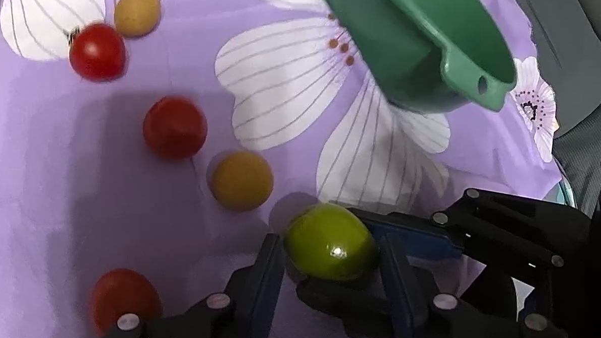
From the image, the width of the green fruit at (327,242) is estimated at 1.2 in.
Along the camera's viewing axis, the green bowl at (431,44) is 6.2 in out.
